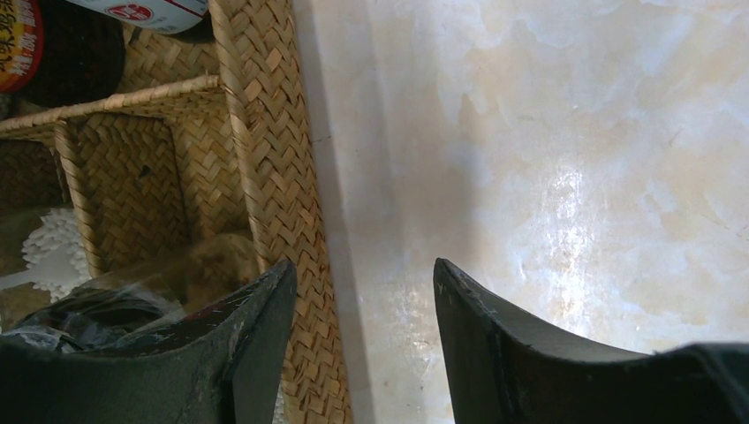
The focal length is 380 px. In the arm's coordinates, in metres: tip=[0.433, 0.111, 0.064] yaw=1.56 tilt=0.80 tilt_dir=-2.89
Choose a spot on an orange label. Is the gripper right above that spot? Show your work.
Orange label: pixel (22, 35)
Where the gripper would land: (389, 246)
Gap right in the image ≈ -0.146 m
Gap up in the image ≈ 0.093 m
Image right, in the arm's axes = (cos(yaw), sin(yaw)) = (cos(1.56), sin(1.56)) = (0.011, 1.000)
Image up, in the arm's axes = (-sin(yaw), cos(yaw)) = (-1.000, 0.011)
Move = gap right * image right + gap up * image up = -0.146 * (0.011, 1.000) + 0.093 * (-1.000, 0.011) = (-0.095, -0.145) m
New position = tip + move = (0.433, 0.111) + (-0.095, -0.145) = (0.338, -0.034) m
Length of the move = sqrt((-0.095)^2 + (-0.145)^2) = 0.173 m
Lined up (within 0.02 m)? 0.173 >= 0.02, so no
